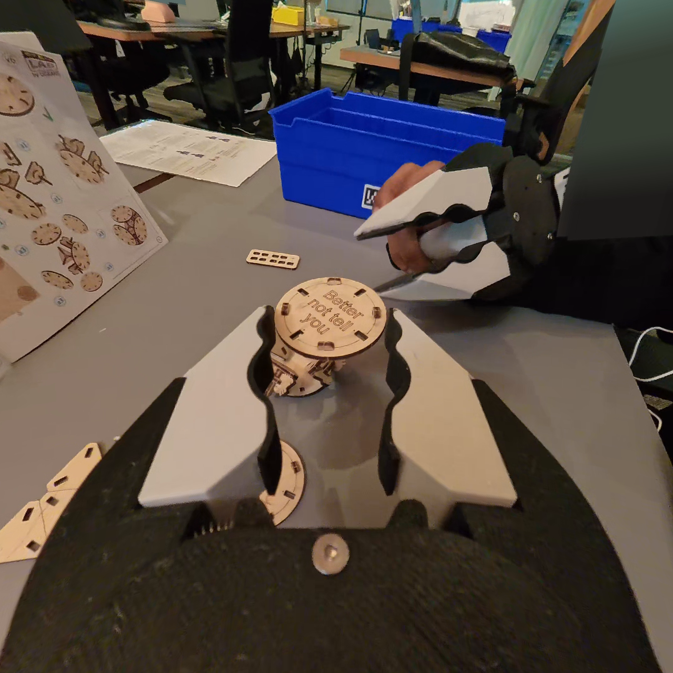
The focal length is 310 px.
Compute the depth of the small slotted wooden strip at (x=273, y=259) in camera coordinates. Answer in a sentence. From the lens, the small slotted wooden strip at (x=273, y=259) is about 0.336m away.
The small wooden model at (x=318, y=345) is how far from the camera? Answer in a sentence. The camera's distance to the small wooden model at (x=318, y=345) comes out to 0.136m.
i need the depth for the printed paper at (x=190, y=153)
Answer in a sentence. Along the camera's viewing axis, the printed paper at (x=190, y=153) is 0.522m out.
